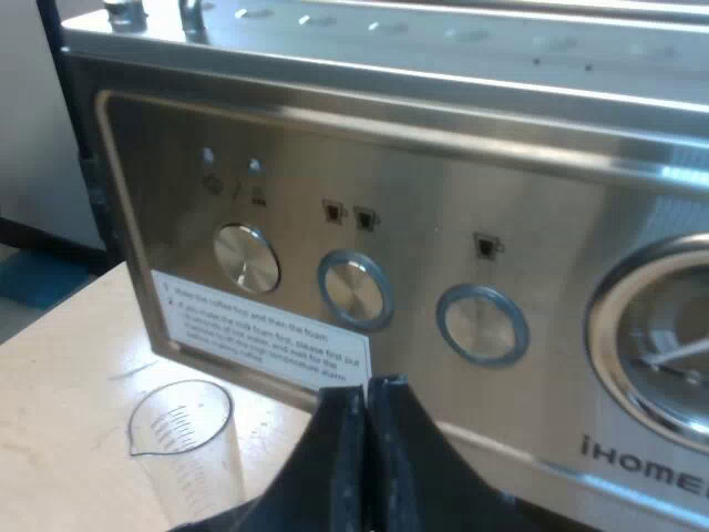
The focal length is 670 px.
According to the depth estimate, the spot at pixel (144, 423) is 349 millimetres from the camera.
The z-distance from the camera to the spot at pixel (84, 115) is 171 millimetres.
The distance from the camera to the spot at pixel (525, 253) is 127 millimetres.
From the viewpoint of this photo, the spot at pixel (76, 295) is 624 millimetres away.
